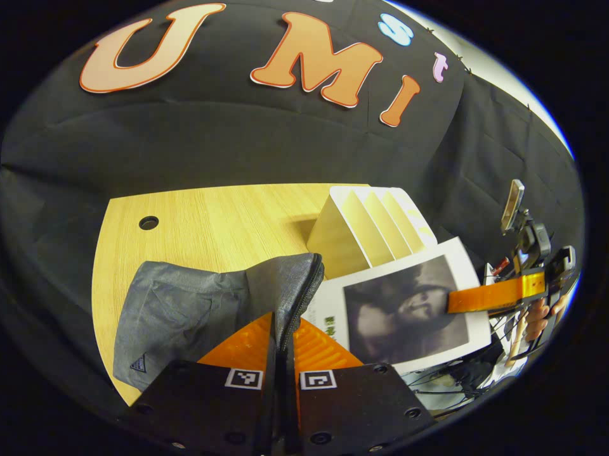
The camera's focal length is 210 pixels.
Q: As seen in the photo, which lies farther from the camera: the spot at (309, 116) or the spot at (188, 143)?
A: The spot at (309, 116)
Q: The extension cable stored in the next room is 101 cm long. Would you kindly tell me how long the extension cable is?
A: 101 cm
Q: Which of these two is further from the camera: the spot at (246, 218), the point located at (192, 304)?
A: The spot at (246, 218)
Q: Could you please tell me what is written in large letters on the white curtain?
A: The curtain is black; the large letters read "UMI".
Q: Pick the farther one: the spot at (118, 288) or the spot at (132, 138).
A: The spot at (132, 138)
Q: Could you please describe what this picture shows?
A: A wide-angle view shows a gripper holding dark grey fabric over a light wooden table, with a white slotted rack, a printed picture of a face, a second orange-fingered gripper at the right, and large letters on a black curtain behind.
